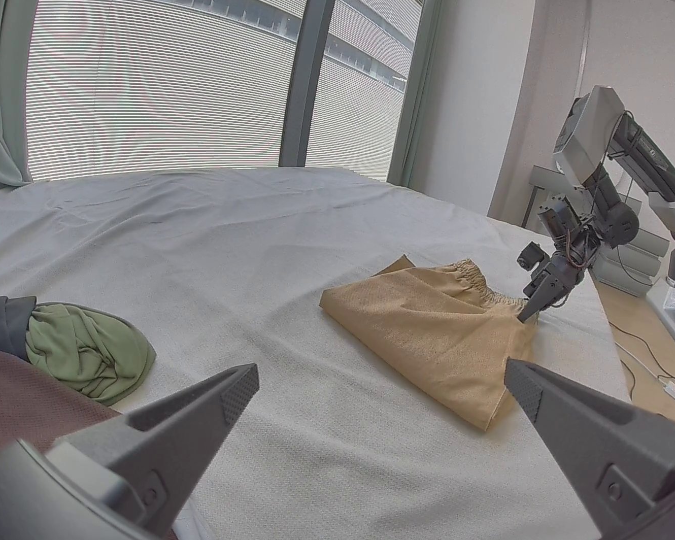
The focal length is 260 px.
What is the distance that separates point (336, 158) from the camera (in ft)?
5.40

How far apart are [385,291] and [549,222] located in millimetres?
268

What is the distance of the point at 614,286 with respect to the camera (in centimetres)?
150.4

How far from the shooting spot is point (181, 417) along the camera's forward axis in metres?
0.06

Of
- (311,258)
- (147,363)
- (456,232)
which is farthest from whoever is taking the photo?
(456,232)

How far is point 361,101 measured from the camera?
1538 mm

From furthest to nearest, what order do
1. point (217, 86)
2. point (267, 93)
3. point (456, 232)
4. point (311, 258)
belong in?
1. point (267, 93)
2. point (217, 86)
3. point (456, 232)
4. point (311, 258)

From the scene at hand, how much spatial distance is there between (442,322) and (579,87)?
2785 mm

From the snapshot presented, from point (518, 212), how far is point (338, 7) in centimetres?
221.8

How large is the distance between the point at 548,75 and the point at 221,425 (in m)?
2.95

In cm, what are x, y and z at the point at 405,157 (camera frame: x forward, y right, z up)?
(191.9, 52.9, 89.8)

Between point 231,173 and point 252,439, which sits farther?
point 231,173

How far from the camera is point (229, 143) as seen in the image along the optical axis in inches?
47.03

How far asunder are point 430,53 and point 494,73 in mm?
520

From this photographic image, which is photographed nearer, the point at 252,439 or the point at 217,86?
the point at 252,439

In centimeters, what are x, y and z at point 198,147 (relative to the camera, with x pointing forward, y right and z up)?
(108.8, -67.0, 54.9)

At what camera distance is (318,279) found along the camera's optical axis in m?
0.42

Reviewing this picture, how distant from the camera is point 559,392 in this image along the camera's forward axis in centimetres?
5.8

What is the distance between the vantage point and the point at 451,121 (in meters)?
1.69

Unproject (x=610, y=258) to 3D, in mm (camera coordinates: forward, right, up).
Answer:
(1473, 2234, 19)

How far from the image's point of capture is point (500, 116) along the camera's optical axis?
147.1 cm

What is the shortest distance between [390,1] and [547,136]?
1.77m

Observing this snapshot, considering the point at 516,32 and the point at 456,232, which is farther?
the point at 516,32
